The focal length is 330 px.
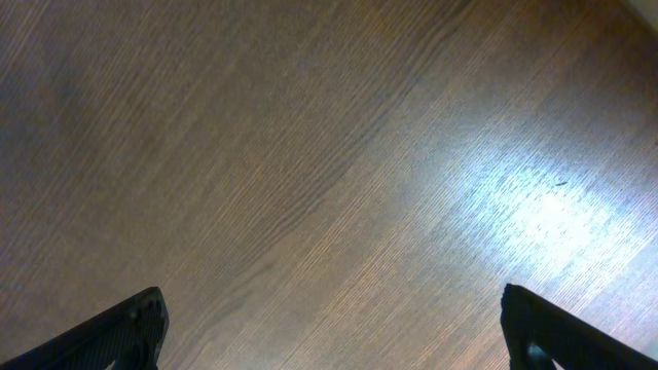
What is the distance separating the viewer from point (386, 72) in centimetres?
28.6

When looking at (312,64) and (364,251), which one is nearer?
(312,64)

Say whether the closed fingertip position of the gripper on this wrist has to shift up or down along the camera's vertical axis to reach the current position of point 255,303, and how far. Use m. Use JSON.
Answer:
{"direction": "down", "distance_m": 0.081}

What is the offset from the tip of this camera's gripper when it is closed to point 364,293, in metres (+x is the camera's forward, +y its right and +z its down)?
(0.231, 0.038, 0.073)

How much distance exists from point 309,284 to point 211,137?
164mm

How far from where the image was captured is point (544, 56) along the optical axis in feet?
0.952

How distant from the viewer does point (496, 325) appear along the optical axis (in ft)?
1.117

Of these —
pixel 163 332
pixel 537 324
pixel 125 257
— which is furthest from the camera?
pixel 125 257

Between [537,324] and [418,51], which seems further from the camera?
[418,51]

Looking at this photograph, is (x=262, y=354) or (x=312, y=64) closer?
(x=312, y=64)

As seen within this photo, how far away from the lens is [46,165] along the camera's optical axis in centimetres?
28.6

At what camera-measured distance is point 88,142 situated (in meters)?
0.284

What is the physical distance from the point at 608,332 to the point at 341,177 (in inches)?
13.02

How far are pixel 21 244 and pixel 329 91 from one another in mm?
309

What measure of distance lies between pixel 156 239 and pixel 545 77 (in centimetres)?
38.0

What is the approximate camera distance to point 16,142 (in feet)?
0.922

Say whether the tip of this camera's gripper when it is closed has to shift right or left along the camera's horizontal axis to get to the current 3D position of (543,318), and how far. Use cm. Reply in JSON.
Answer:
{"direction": "right", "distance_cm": 5.0}

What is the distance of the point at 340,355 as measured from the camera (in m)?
0.338

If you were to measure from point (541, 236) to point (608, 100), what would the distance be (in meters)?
0.138

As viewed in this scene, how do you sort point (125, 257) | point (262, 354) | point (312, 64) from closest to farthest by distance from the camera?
1. point (312, 64)
2. point (125, 257)
3. point (262, 354)

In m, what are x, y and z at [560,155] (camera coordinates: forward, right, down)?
(0.309, 0.219, -0.026)

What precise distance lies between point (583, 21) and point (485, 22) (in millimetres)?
87

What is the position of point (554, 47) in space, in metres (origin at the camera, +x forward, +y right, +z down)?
(0.289, 0.200, -0.119)

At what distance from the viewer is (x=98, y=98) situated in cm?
27.7

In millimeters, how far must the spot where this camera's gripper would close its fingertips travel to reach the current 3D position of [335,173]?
211

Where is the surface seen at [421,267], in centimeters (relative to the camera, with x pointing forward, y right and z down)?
(32.4, 9.2, 8.2)

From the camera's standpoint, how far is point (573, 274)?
13.16 inches
